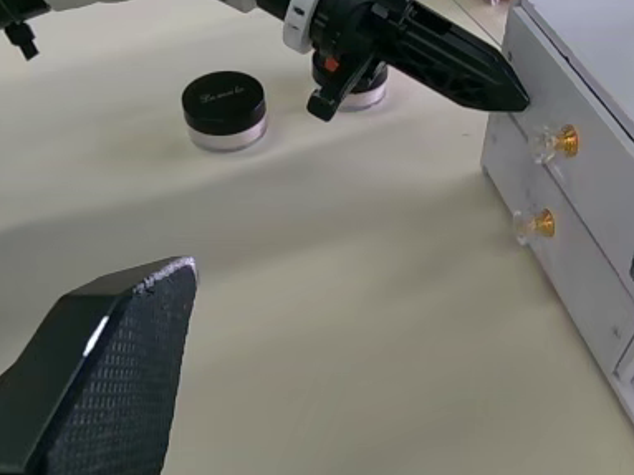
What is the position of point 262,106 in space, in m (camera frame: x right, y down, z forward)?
(-0.034, -0.083, 0.415)

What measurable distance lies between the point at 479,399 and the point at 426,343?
37 millimetres

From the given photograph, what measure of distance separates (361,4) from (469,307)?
6.14 inches

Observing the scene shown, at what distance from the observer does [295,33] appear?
313 mm

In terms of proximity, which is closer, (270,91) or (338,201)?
(338,201)

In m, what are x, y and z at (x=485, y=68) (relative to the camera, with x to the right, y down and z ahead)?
(0.081, -0.081, 0.304)

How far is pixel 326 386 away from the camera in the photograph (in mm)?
300

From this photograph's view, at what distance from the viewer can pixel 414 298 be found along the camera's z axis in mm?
332

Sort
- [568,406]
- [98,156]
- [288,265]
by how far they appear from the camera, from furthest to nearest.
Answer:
[98,156] → [288,265] → [568,406]

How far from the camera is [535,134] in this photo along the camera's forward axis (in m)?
0.300

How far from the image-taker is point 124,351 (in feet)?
0.242

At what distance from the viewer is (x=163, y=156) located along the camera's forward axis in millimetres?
415

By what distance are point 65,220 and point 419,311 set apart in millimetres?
207

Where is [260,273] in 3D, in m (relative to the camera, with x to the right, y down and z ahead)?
(-0.029, 0.019, 0.347)

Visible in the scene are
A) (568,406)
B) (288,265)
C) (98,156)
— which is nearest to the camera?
(568,406)

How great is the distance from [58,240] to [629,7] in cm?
32.2

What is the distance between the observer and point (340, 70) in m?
0.311

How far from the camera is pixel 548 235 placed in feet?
1.038

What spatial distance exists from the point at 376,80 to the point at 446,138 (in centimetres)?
6.5

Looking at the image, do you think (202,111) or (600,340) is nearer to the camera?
(600,340)

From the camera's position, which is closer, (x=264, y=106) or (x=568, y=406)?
(x=568, y=406)

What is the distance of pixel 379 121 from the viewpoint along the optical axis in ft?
1.426
